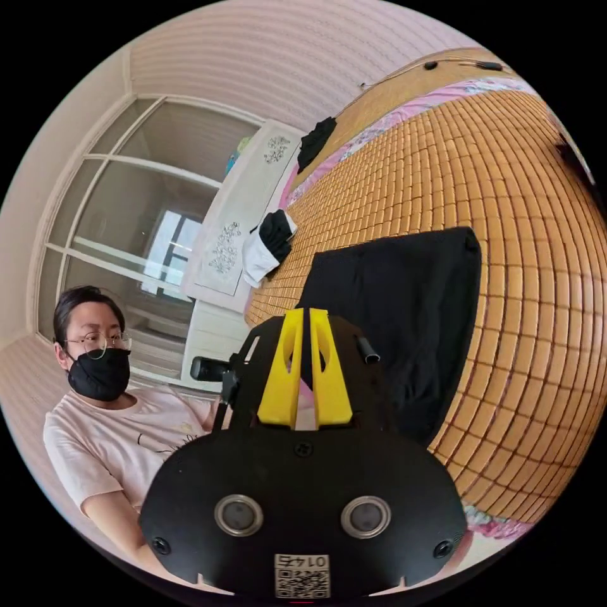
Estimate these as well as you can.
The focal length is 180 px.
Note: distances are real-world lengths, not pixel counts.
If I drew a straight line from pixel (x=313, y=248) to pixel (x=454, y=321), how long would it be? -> 0.570 m.
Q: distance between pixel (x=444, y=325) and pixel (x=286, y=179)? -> 1.845 m.
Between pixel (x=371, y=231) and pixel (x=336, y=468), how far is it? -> 0.485 m.
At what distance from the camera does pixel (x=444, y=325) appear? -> 0.204 m.
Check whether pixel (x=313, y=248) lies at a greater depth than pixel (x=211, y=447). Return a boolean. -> True
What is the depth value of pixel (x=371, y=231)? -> 0.420 m.
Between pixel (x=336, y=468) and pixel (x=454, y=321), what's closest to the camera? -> Pixel (x=336, y=468).
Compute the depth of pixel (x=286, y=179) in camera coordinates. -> 1.459 m.
